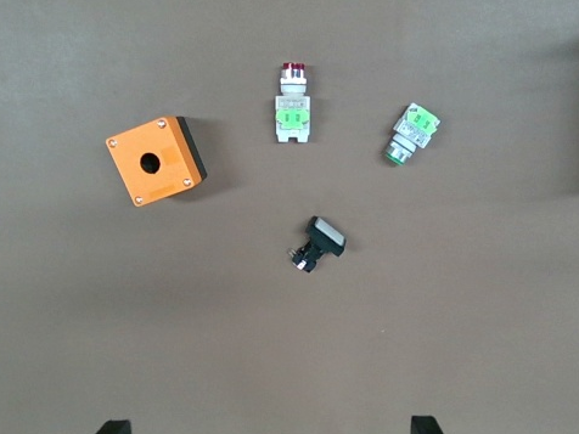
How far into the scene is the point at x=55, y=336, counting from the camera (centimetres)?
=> 63.3cm.
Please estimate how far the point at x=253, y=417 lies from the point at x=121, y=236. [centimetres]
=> 30.8cm.
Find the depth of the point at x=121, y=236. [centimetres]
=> 59.2cm.
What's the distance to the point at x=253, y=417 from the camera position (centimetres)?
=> 64.7cm.
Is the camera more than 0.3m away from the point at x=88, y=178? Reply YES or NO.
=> YES.
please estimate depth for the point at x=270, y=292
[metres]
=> 0.599m.
